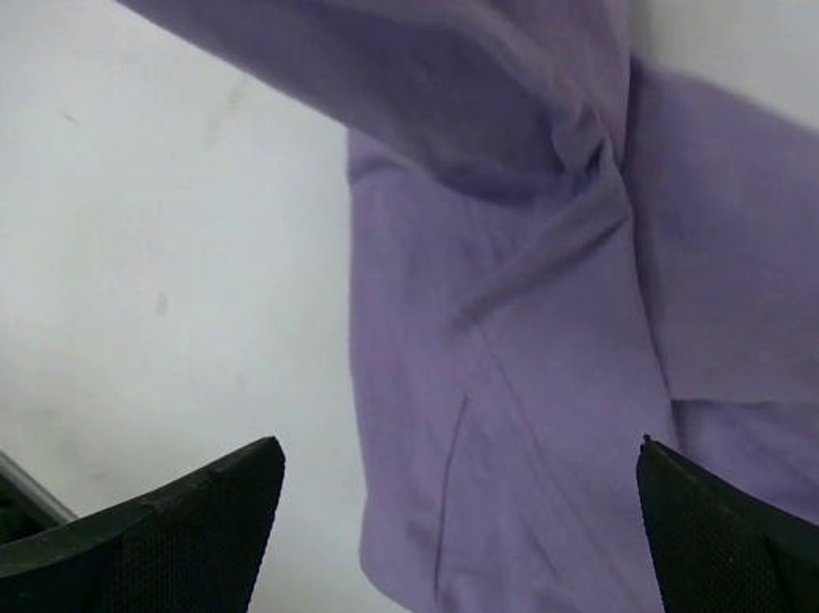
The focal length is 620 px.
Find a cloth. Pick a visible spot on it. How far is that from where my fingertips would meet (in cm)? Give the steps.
Where the fingertips would meet: pixel (457, 454), depth: about 14.9 cm
Cloth: pixel (606, 253), depth: about 24.8 cm
Forward = object depth - fingertip depth = 24.8 - 14.9 = 9.9 cm
Right of the fingertips: about 5.5 cm
Down from the fingertips: about -6.7 cm
Straight-line distance = sqrt(forward^2 + right^2 + down^2) = sqrt(9.9^2 + 5.5^2 + (-6.7)^2) = 13.2 cm
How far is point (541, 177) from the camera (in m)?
0.25
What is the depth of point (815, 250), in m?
0.22
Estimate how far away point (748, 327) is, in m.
0.23
